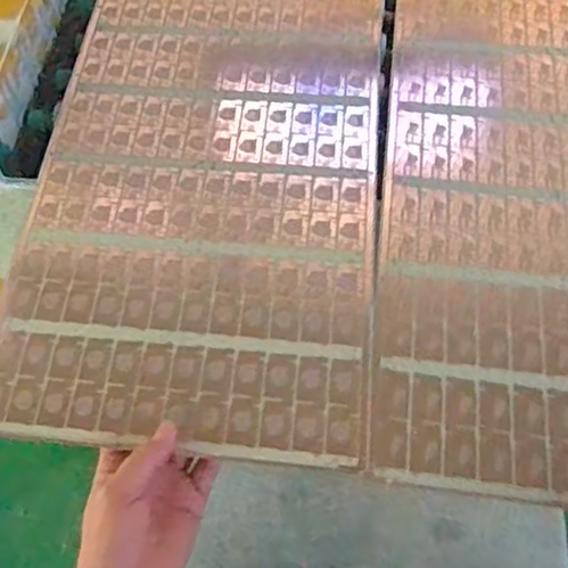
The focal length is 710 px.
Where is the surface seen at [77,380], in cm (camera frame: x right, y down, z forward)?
(-16.0, 7.4, 54.6)

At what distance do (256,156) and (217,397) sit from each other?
232mm

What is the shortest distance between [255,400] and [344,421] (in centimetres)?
6.7

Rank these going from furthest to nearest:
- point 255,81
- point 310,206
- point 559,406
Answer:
point 255,81 > point 310,206 > point 559,406

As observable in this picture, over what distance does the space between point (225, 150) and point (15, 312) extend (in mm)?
236

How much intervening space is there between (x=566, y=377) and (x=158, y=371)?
30.8 cm

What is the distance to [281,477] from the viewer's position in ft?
3.210

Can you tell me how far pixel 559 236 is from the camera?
2.007 ft

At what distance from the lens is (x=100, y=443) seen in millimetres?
524

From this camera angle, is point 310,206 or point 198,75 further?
point 198,75

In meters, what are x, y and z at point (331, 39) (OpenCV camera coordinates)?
(0.048, -0.252, 0.719)

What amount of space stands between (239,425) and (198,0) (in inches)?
18.62

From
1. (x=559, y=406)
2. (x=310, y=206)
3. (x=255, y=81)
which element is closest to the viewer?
(x=559, y=406)

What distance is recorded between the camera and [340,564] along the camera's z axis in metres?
0.956

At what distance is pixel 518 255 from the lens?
602mm

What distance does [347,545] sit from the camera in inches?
37.98

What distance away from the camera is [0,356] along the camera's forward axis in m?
0.551

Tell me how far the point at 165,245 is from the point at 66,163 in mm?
132

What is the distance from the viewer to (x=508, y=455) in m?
0.528

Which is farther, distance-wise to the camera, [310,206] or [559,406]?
[310,206]

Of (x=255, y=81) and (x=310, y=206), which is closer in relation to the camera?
(x=310, y=206)

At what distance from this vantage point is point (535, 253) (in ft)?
1.981

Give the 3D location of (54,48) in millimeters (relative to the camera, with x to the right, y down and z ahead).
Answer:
(-255, -261, 756)
